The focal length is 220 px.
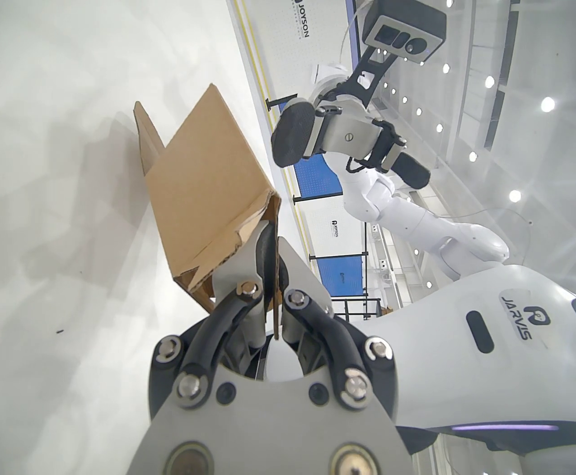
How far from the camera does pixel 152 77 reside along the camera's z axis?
0.235 m

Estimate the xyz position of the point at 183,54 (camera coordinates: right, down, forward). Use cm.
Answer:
(-15.0, -26.4, 29.2)

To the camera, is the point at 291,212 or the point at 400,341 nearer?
the point at 400,341

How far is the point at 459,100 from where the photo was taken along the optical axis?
4.260 meters

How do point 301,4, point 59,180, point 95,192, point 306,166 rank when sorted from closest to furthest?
1. point 59,180
2. point 95,192
3. point 301,4
4. point 306,166

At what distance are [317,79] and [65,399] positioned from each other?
0.436 meters

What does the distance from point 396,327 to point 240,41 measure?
2902 millimetres

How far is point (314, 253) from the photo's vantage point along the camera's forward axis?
413.9 centimetres

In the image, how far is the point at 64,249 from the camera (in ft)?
0.457

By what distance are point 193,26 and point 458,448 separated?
6.579 meters

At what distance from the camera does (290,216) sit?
3.387 m

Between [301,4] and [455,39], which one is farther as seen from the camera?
[455,39]

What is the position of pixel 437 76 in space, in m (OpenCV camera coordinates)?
(3.286, -3.539, 4.686)

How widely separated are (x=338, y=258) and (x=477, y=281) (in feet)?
12.004

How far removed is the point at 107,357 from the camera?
0.526 ft

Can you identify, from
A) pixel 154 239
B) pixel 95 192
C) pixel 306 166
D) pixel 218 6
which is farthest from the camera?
pixel 306 166

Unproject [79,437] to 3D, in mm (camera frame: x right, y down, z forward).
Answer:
(-150, 145, 126)

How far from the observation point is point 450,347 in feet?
1.148

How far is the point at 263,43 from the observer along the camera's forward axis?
237.0 centimetres

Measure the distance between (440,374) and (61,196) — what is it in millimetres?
524

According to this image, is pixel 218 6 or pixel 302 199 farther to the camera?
pixel 302 199

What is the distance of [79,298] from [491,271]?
59.3 cm

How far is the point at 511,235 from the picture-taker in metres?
3.619
